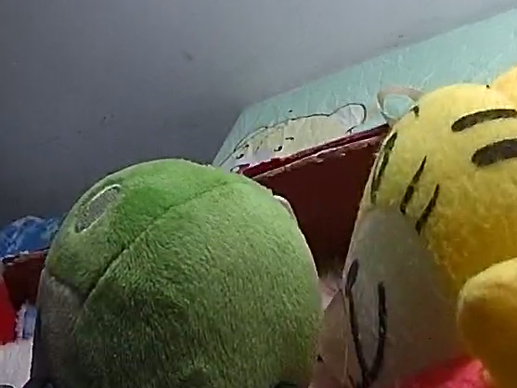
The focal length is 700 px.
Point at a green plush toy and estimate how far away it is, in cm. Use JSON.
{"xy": [181, 280], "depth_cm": 12.3}
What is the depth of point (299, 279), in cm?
13.5
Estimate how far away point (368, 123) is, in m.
0.559
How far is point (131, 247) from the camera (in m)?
0.126
